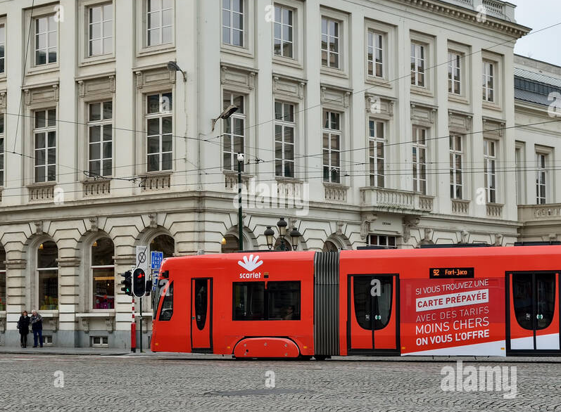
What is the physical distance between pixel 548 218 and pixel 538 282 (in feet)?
89.4

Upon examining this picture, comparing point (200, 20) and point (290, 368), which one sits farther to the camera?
point (200, 20)

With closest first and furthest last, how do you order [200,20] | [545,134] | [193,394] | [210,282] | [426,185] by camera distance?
[193,394], [210,282], [200,20], [426,185], [545,134]

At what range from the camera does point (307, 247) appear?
42204 millimetres

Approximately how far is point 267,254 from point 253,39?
1490cm

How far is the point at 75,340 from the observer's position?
42.8 meters

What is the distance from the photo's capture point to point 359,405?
52.6 ft

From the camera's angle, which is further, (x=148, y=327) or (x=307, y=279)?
(x=148, y=327)

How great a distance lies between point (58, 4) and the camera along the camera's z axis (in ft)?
145

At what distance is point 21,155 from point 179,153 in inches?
328

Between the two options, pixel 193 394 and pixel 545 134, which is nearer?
pixel 193 394

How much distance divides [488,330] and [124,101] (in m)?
19.6

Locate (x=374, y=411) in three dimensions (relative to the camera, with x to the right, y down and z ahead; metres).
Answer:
(1.34, 2.94, 15.11)

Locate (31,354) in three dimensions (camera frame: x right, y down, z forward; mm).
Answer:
(-9012, 5384, 38278)

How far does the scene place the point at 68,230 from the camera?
1698 inches

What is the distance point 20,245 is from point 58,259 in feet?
7.19

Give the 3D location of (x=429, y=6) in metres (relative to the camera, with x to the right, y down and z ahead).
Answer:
(6.90, -9.22, 49.47)

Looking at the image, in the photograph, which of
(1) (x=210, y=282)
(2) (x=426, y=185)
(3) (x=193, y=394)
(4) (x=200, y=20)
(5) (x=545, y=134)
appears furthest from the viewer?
(5) (x=545, y=134)

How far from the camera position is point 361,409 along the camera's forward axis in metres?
15.4

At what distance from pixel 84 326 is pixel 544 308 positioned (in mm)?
21411

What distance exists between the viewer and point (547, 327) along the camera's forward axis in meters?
27.4

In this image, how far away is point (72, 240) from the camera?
42969mm

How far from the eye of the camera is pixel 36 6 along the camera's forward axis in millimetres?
44986
